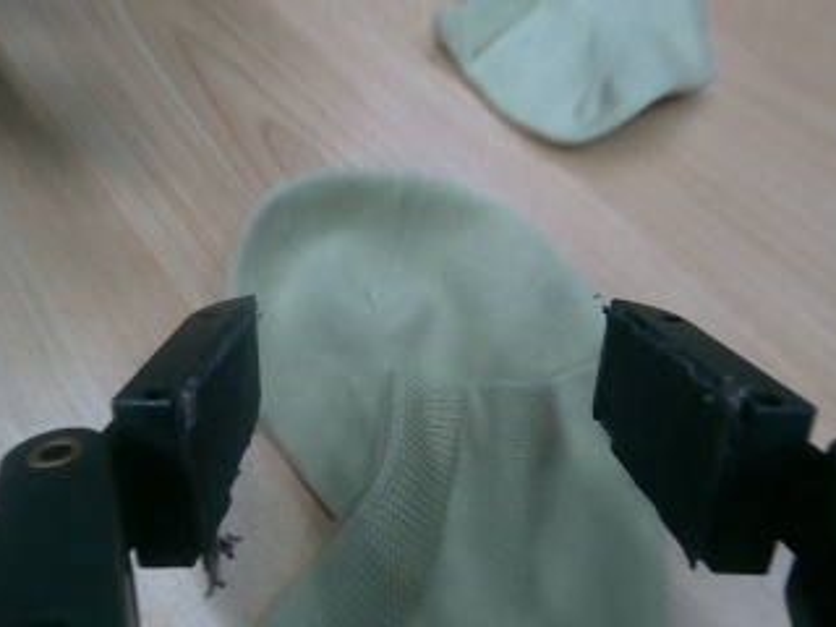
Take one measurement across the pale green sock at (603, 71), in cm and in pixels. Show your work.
Actual size ~ 6.8 cm
Edge pixels: (463, 71), (711, 71)
Size in pixels = 711 - 463 = 248 px
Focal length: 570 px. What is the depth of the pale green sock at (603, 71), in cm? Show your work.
Distance from the camera = focal length * actual size / size in pixels = 570 * 6.8 / 248 = 15.6 cm
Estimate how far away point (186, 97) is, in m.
0.166
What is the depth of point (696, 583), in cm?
10.1
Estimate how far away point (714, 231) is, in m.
0.145
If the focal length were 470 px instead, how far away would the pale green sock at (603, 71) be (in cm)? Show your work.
Distance from the camera = focal length * actual size / size in pixels = 470 * 6.8 / 248 = 12.9 cm
